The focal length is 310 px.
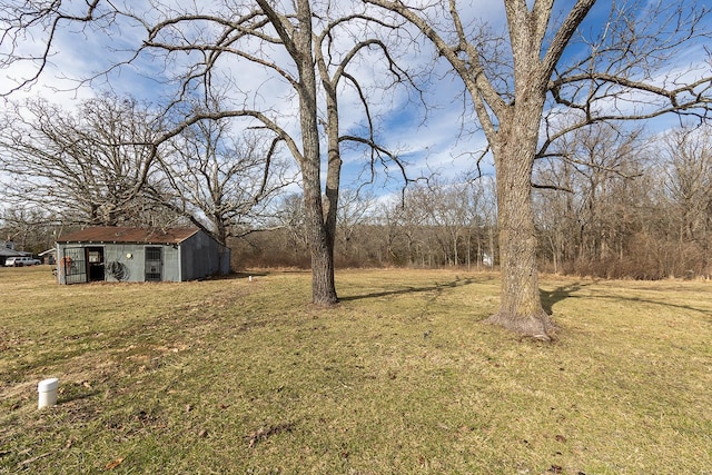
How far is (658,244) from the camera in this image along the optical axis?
1783 centimetres

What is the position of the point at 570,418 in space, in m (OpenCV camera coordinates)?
(1.91, 1.62, 2.74)

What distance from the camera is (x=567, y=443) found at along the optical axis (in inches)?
94.2

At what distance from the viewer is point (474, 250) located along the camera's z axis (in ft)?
125

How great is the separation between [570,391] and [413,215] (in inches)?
1359

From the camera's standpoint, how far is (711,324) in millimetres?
6062

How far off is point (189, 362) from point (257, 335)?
1342 mm

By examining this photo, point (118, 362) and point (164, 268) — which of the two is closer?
point (118, 362)

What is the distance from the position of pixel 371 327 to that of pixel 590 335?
3.76m

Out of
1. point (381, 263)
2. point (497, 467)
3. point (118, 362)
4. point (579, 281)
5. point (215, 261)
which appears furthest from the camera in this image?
point (381, 263)

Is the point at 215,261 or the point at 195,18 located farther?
the point at 215,261

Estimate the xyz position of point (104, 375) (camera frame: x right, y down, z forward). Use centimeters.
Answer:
(-311, 170, 379)

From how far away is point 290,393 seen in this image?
324 cm

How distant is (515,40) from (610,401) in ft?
18.4

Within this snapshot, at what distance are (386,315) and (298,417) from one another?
4.23m

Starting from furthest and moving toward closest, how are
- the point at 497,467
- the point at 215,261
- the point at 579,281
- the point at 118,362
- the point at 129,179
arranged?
the point at 215,261, the point at 579,281, the point at 129,179, the point at 118,362, the point at 497,467

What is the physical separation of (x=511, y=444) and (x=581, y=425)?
77 centimetres

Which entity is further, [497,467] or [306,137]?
[306,137]

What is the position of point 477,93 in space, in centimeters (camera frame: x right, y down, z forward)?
(242, -285, 611)

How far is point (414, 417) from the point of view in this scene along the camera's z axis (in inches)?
109

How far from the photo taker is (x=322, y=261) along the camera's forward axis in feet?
24.8

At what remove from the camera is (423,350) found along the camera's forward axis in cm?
453

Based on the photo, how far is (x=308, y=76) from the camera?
7484 mm
